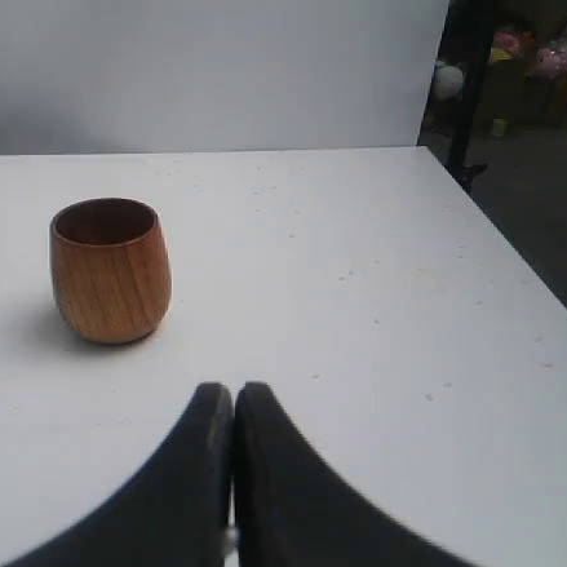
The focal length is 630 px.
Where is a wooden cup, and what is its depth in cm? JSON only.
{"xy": [109, 252], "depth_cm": 37.2}
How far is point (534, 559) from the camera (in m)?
0.294
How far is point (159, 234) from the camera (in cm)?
40.6
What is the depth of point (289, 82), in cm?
67.1
